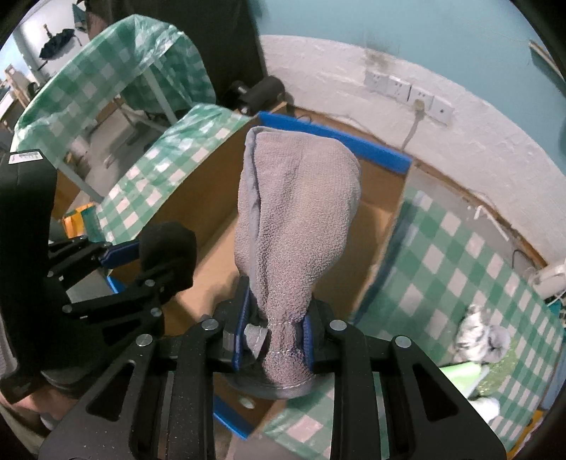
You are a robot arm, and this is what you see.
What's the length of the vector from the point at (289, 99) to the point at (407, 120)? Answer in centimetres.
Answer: 58.8 cm
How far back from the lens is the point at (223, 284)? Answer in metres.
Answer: 0.298 m
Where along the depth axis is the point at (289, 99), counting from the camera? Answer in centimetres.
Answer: 96.0 cm
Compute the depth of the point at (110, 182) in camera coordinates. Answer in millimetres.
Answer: 1085 mm
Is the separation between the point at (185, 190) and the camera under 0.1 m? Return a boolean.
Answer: false
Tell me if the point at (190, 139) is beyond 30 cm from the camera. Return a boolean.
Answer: true
